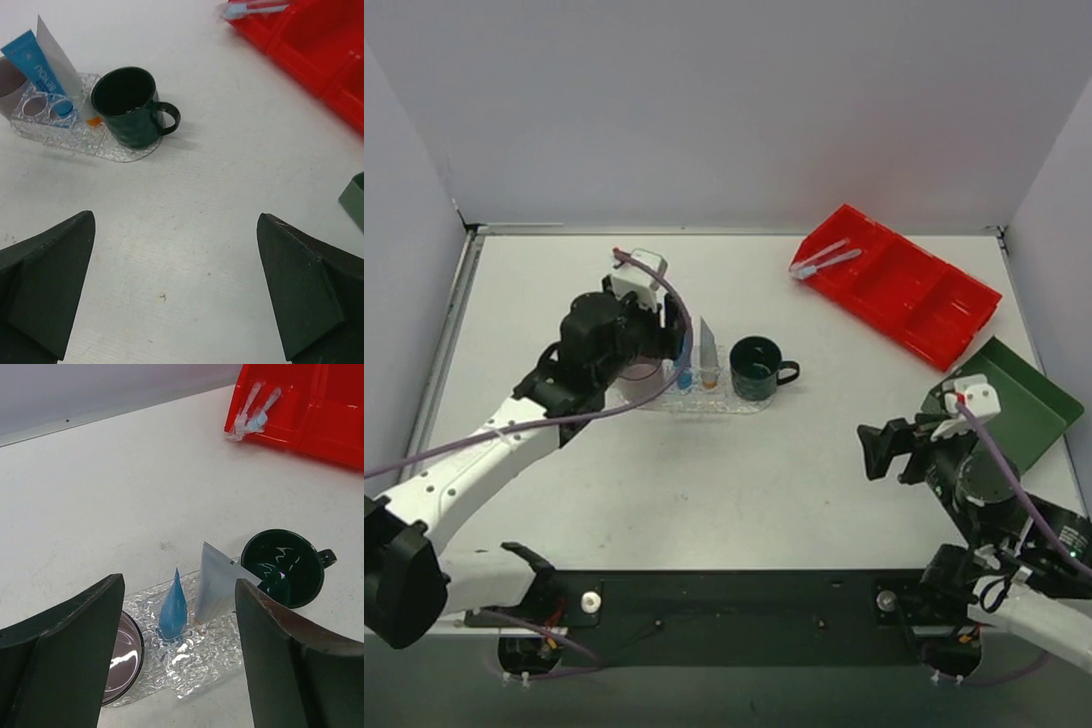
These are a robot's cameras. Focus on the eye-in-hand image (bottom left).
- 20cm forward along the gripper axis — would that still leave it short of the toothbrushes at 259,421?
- yes
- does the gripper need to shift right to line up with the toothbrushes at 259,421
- yes
